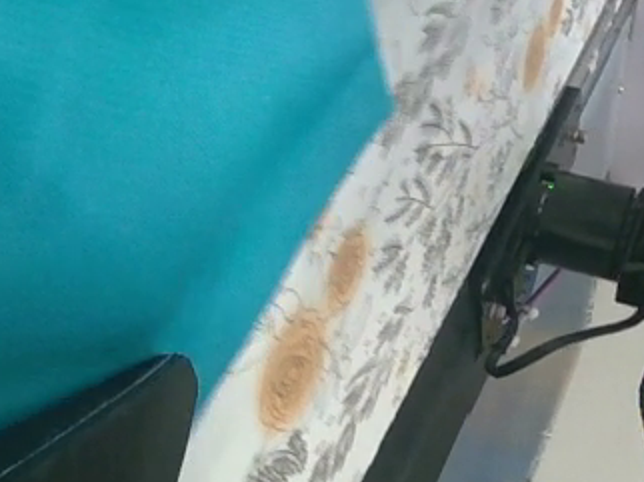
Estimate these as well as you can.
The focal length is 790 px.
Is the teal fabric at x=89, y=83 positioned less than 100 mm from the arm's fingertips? Yes
